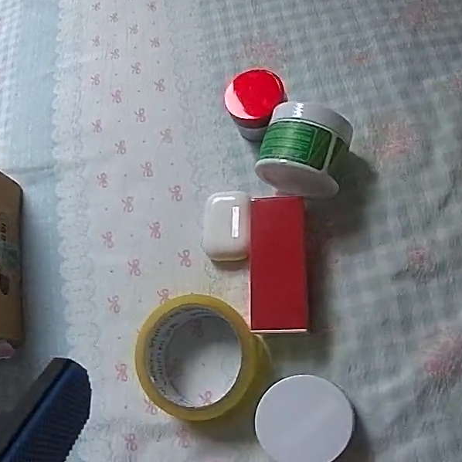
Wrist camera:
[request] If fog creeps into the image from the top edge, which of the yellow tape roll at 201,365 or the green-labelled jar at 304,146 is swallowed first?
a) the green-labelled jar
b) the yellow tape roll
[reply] a)
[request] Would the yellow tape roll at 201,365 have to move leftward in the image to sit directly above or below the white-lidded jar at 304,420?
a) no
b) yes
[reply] a)
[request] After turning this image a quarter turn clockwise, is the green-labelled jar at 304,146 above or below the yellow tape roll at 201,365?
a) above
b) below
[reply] b)
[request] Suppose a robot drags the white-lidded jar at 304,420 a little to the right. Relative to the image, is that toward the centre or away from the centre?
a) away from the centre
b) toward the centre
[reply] a)
